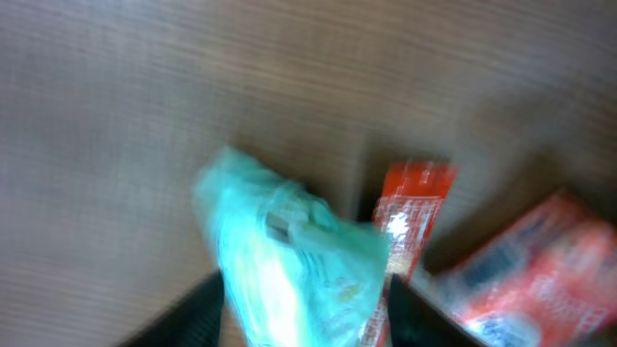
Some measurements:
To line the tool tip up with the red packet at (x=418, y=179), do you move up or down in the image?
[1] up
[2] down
1
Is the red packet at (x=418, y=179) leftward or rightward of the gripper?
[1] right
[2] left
1
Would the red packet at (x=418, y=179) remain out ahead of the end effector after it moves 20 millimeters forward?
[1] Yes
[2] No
1
